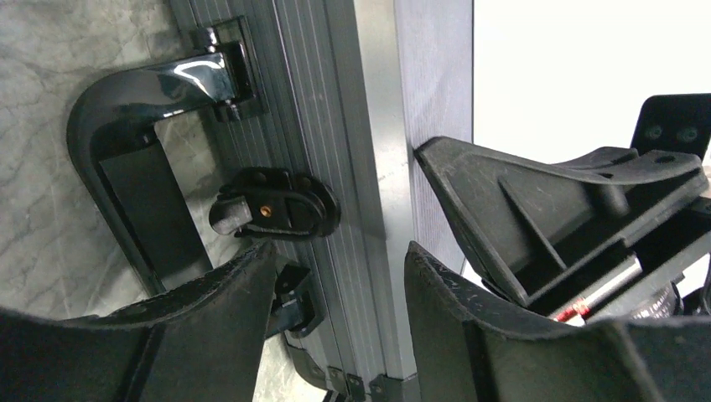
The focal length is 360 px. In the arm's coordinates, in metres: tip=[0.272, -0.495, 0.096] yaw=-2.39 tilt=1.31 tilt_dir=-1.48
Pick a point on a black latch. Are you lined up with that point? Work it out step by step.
Black latch: at (275, 204)
Spot straight below the gripper: (201, 235)
Error right in the picture ≈ 0.001 m
Error up in the picture ≈ 0.017 m
Picture right, in the arm's axes = (cos(yaw), sin(yaw)) = (cos(-2.39), sin(-2.39)) = (-0.731, -0.683)
Picture up, in the arm's axes = (-sin(yaw), cos(yaw)) = (0.683, -0.731)
Move = error right · picture right + error up · picture up = 0.001 · (-0.731, -0.683) + 0.017 · (0.683, -0.731) = (0.011, -0.013) m
New position = tip + move = (0.272, -0.495) + (0.011, -0.013) = (0.283, -0.508) m
Length of the move = √(0.011² + (-0.013)²) = 0.017 m
Lined up (within 0.02 m)? 0.017 < 0.02, so yes
